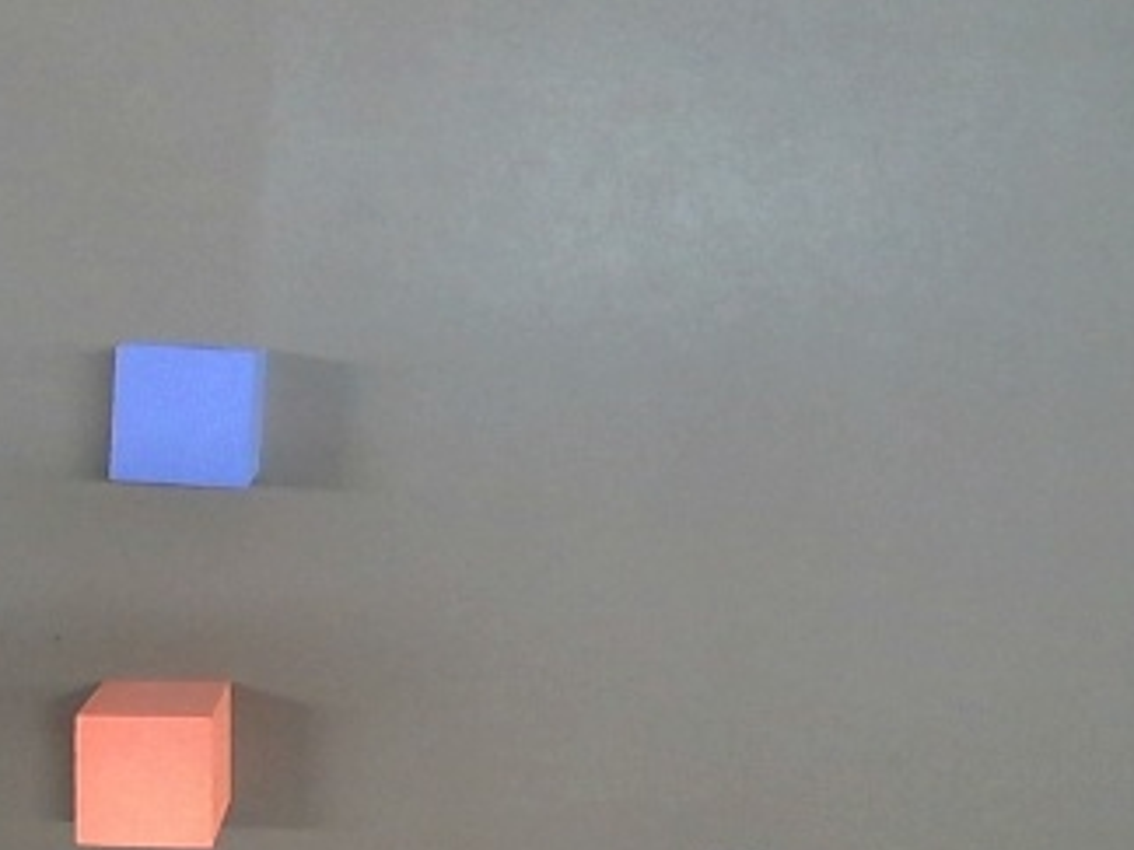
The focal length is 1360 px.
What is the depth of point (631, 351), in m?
0.645
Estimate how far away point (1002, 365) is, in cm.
64.2
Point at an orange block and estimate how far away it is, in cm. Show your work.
Pixel: (152, 736)
Opposite edges: (152, 683), (152, 848)
Apparent size = 848 − 683 = 165 px
Physical size ≈ 7.4 cm
Depth = focal length × physical size / apparent size = 1360 × 7.4 / 165 = 61.0 cm
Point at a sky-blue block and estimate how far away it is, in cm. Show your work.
Pixel: (190, 404)
Opposite edges: (112, 411), (259, 419)
Apparent size = √((259 − 112)² + (419 − 411)²) = 147 px
Physical size ≈ 6.4 cm
Depth = focal length × physical size / apparent size = 1360 × 6.4 / 147 = 59.2 cm
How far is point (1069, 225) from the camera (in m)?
0.636
